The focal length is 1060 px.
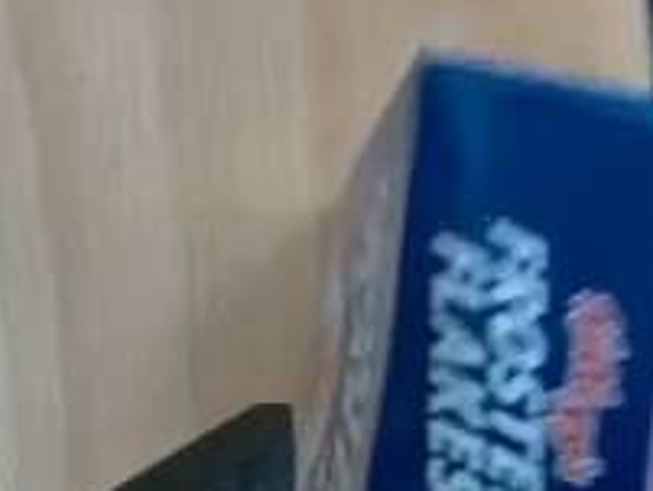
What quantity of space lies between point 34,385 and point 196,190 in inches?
2.05

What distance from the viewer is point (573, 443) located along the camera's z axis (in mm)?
110

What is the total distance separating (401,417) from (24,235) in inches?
5.54

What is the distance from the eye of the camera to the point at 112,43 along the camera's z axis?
23.7 centimetres

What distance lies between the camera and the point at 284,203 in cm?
23.6

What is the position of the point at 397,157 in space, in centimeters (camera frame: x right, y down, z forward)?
(0.9, -1.0, 12.3)

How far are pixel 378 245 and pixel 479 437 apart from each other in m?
0.027

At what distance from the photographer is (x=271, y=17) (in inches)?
9.46

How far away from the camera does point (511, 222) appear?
0.370 ft

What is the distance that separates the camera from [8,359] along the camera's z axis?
228 millimetres

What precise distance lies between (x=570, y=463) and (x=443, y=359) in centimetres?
1.8

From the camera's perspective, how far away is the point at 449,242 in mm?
112

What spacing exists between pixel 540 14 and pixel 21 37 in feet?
0.372

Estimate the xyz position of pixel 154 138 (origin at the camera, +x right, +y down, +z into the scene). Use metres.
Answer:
(-0.035, -0.023, 0.236)

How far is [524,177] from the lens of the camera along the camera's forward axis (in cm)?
11.3

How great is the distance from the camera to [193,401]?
0.753ft

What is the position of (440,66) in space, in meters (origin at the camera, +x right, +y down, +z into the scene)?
(0.013, -0.019, 0.115)
